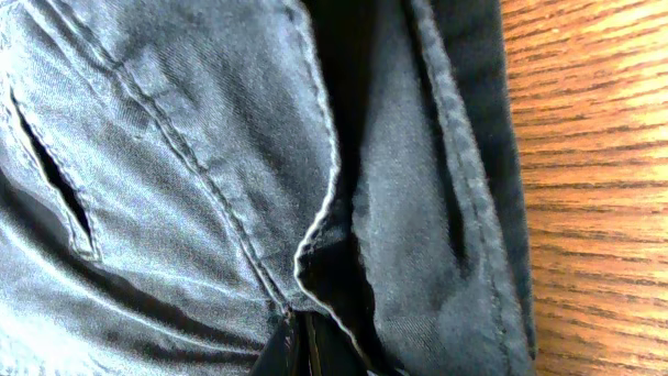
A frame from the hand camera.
1. Is the target, the denim at [242, 163], left or right of where the fingers are?
Left.
2. What's the range from the camera to the denim at [242, 163], in millimetres? Write numbers in words.
Ninety-one millimetres.
3. To get the denim at [242, 163] straight ahead of the gripper, up or down in its camera view?
Up.
